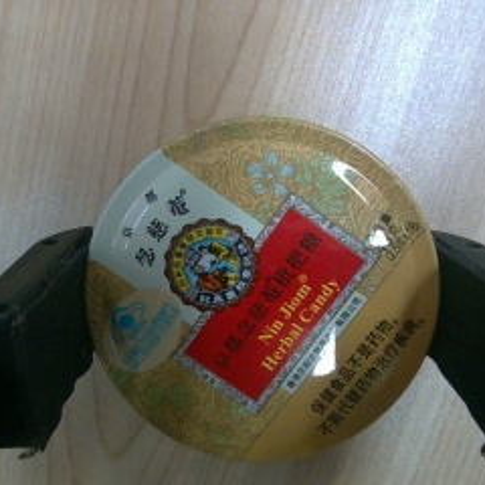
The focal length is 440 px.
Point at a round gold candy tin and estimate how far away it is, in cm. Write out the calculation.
Location: (263, 269)
Edge pixels: (87, 288), (437, 288)
Size in pixels = 437 − 87 = 350 px
True size ≈ 6.2 cm
Distance = focal length × true size / size in pixels = 440 × 6.2 / 350 = 7.8 cm
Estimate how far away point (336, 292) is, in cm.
7.5
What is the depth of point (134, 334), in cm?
7.8
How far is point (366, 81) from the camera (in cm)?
10.0
